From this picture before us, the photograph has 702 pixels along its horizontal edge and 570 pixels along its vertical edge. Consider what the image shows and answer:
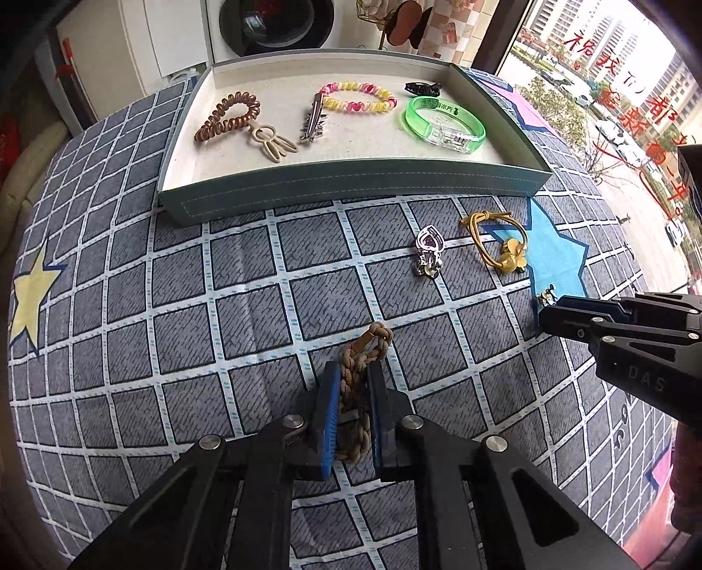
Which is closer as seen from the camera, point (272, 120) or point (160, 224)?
point (160, 224)

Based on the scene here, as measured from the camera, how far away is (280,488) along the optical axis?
5.0 centimetres

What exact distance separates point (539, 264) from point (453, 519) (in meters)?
0.19

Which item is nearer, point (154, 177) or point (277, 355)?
point (277, 355)

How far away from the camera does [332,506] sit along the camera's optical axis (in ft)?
0.35

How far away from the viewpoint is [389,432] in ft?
0.24

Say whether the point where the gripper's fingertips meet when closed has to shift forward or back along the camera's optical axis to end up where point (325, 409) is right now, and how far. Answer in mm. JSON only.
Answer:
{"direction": "back", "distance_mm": 46}

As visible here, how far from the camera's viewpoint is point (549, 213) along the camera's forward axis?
0.639 feet

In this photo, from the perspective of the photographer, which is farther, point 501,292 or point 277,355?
point 501,292

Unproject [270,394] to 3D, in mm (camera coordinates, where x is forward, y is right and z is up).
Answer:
(123, -41, -47)

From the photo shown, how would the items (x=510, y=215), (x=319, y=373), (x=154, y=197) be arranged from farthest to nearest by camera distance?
(x=510, y=215), (x=154, y=197), (x=319, y=373)

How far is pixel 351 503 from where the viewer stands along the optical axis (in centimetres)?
10.8

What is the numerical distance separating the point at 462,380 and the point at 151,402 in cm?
17.4

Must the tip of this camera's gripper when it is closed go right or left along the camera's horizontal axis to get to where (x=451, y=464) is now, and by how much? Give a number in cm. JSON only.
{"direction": "right", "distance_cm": 2.5}

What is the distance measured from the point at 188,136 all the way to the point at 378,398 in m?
0.22

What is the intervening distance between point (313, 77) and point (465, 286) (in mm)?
269

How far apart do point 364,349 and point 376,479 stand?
0.07 m

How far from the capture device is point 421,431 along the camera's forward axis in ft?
0.23

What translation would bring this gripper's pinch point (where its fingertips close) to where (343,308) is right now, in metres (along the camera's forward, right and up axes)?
(0.012, -0.005, 0.030)

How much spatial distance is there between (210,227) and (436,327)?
14.9cm

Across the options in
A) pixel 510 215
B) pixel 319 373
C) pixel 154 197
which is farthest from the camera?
pixel 510 215

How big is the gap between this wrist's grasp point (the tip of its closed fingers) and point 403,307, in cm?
4.4

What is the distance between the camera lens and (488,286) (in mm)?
158

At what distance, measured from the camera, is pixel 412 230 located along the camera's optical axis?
0.17m

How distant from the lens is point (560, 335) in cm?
13.3

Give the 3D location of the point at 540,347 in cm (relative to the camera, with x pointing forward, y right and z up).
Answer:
(14.9, 12.5, -3.2)

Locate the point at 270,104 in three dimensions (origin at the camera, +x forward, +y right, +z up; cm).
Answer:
(19.4, -7.8, 18.2)
